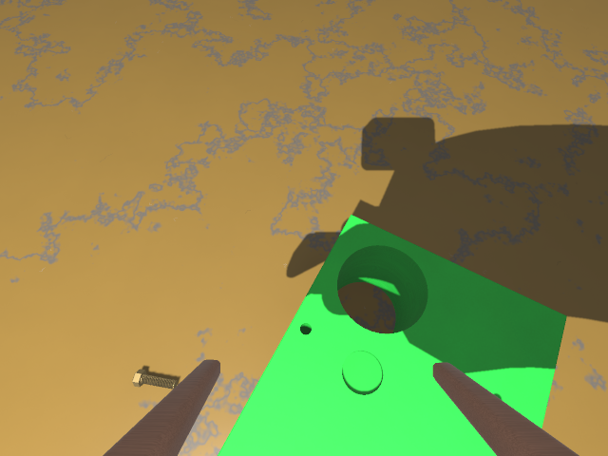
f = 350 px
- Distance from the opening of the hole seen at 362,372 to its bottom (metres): 0.003 metres
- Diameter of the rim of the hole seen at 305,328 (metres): 0.006 metres
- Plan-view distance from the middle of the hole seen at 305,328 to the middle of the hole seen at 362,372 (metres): 0.035 metres
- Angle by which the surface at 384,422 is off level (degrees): 0°
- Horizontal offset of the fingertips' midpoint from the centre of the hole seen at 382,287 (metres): 0.056 metres
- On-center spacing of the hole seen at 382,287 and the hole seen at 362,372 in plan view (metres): 0.045 metres
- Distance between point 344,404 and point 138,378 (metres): 0.144 metres
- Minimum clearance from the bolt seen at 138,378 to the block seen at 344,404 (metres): 0.055 metres
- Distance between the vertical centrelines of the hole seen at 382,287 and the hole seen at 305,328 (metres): 0.047 metres
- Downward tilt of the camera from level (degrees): 65°
